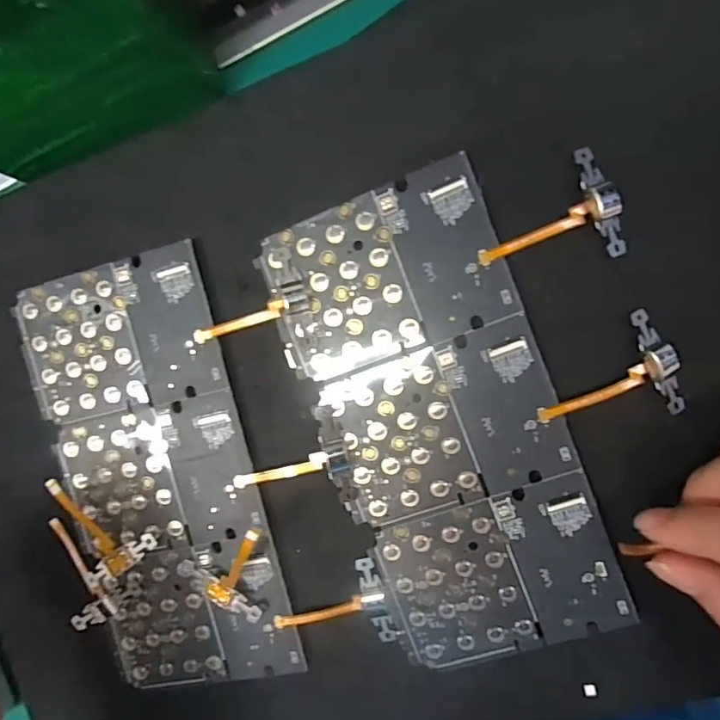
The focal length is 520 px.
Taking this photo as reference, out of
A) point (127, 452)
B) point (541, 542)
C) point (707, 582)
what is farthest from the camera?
point (127, 452)

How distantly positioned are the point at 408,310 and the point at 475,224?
3.5 cm

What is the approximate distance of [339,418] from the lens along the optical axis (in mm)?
183

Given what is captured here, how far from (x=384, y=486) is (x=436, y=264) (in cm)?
7.9

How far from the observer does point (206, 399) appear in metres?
0.194

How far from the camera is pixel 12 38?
144 millimetres

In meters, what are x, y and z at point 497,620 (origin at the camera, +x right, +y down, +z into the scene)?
(0.049, 0.092, 0.182)

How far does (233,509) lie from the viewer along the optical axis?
0.195 m

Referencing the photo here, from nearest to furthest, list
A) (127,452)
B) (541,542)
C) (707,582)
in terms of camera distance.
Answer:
(707,582), (541,542), (127,452)

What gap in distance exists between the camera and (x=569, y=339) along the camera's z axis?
0.173 m

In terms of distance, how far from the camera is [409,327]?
0.177 metres

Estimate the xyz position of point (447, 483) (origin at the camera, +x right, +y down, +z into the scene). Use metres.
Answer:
(0.031, 0.043, 0.181)

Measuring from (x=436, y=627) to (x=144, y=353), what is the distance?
146 millimetres

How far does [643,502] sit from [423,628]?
0.288 ft

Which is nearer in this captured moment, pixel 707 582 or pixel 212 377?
pixel 707 582

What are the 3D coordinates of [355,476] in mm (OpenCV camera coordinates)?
(-1, 41, 183)

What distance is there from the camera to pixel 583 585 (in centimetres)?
17.6

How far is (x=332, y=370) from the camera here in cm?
18.4

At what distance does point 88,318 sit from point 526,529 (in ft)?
0.582

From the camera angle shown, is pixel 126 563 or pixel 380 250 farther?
pixel 126 563

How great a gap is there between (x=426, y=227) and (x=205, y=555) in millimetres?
146

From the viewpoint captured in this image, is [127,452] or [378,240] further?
[127,452]

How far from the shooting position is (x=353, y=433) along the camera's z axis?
7.20 inches
